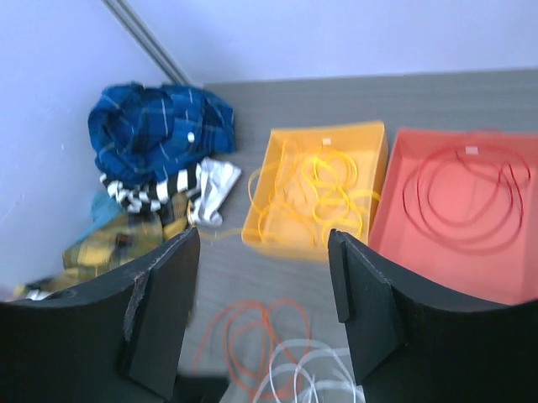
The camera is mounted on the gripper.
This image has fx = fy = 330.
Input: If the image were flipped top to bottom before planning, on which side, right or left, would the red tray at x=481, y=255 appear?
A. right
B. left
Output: A
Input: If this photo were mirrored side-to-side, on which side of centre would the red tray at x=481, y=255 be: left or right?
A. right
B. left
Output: B
